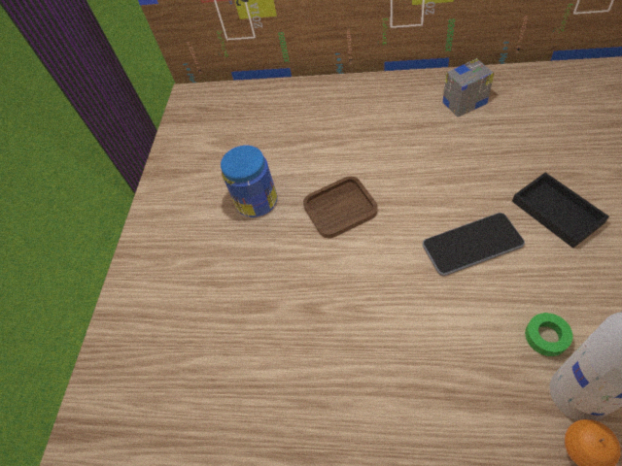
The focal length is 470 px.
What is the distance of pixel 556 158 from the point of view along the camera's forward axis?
87.6 centimetres

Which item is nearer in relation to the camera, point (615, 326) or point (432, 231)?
point (615, 326)

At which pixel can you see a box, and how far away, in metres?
(467, 87), 0.910 metres

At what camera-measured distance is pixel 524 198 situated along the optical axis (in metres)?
0.833

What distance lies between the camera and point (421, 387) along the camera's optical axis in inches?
26.82

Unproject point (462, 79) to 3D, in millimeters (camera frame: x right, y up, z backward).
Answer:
(291, 297, -914)

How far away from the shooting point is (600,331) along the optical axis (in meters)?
0.508

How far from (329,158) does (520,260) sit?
402 millimetres

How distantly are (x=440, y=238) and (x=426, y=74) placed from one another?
1.442ft

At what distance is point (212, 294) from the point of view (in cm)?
81.2

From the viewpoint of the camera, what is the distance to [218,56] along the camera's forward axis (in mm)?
1112

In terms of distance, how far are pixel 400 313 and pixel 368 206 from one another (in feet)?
0.707

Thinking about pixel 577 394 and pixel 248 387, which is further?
pixel 248 387

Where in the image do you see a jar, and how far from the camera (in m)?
[249,181], 0.809 m

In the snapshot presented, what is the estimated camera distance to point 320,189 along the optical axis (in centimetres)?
89.2

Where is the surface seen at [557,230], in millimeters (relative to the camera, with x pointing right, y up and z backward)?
(405, 4, -779)

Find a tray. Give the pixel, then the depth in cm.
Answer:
(560, 210), 81.0 cm

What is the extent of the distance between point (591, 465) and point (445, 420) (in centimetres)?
17.4

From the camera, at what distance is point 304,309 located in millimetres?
774

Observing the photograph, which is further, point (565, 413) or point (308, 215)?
point (308, 215)
